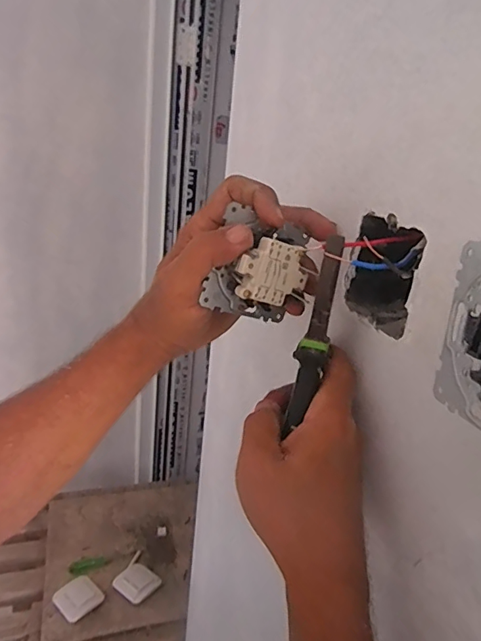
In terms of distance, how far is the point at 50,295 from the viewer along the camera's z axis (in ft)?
4.07

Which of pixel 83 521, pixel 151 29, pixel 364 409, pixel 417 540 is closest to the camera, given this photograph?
pixel 417 540

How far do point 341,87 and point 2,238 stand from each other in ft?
3.52

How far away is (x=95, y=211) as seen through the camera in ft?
3.88

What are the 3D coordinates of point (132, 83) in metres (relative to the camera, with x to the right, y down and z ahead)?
(-0.249, -0.545, 1.101)

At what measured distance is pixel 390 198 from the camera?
28.0 centimetres

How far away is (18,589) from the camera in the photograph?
3.337ft

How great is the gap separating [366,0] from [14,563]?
48.62 inches

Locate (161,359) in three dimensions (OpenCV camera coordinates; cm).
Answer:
(-5.9, 2.9, 35.4)

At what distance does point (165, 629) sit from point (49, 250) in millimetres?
898

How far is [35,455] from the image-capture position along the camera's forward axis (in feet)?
1.10

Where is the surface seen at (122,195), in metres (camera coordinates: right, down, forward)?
(-0.290, -0.308, 1.178)

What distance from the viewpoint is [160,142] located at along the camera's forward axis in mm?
1154

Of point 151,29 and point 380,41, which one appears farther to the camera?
point 151,29

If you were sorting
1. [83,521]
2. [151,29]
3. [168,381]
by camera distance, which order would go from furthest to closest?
[168,381] > [83,521] > [151,29]

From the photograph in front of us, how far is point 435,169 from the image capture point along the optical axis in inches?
9.62

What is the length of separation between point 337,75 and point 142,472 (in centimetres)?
136.0

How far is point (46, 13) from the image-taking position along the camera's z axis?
3.403 ft

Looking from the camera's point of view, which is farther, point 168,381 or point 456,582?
point 168,381

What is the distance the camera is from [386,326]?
0.30m

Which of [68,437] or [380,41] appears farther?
[68,437]

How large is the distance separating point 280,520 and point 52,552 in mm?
1064

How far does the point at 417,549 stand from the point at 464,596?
0.114 feet
